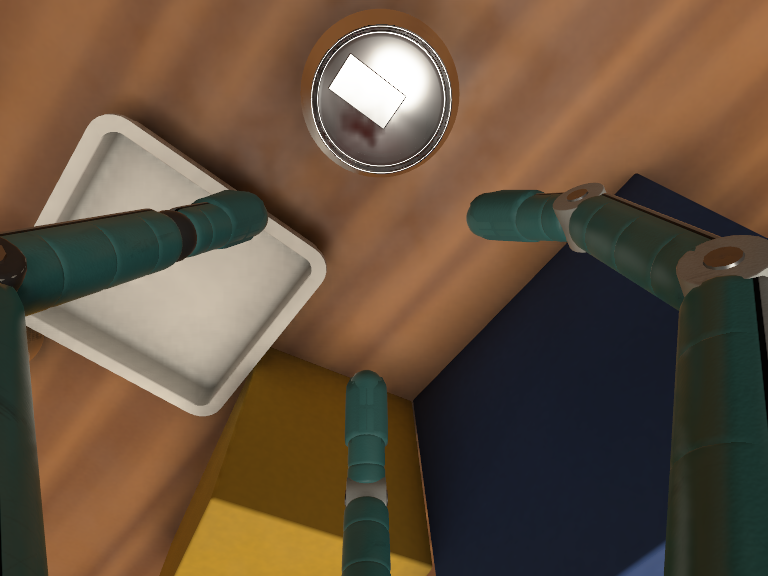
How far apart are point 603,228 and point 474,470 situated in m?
0.210

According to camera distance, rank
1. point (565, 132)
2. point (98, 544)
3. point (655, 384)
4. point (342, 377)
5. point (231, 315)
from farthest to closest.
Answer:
point (98, 544) → point (342, 377) → point (231, 315) → point (565, 132) → point (655, 384)

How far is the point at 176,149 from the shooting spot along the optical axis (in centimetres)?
30.8

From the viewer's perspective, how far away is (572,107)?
0.311 m

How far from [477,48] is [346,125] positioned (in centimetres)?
14.7

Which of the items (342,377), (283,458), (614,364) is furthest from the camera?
(342,377)

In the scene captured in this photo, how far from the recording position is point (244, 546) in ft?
0.859

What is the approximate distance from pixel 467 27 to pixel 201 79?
15.2cm

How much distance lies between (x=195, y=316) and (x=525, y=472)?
0.233 meters

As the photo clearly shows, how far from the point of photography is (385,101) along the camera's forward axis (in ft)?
0.607

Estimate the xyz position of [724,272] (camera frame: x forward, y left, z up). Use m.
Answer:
(0.082, -0.053, 0.002)

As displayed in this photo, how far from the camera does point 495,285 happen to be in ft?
1.182

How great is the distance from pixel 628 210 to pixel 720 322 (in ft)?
0.149

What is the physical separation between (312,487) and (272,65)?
23.4 centimetres

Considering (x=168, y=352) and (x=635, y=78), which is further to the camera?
(x=168, y=352)

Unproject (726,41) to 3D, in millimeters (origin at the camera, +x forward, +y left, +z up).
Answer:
(299, -194, 140)

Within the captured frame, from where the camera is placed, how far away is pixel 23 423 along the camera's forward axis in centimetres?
6.3

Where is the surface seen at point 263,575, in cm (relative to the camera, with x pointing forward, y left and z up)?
(27.2, 6.2, -14.8)

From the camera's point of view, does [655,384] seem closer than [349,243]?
Yes

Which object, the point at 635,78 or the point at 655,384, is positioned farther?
the point at 635,78

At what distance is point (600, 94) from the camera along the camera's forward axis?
0.309 m

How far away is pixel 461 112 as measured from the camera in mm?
311

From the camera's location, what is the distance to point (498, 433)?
29.2cm
